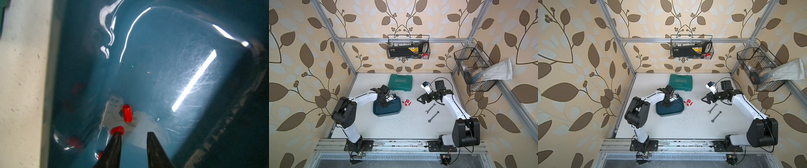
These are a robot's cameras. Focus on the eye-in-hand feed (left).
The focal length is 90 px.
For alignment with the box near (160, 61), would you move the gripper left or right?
Right!
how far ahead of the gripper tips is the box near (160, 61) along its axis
The box near (160, 61): 36 millimeters.
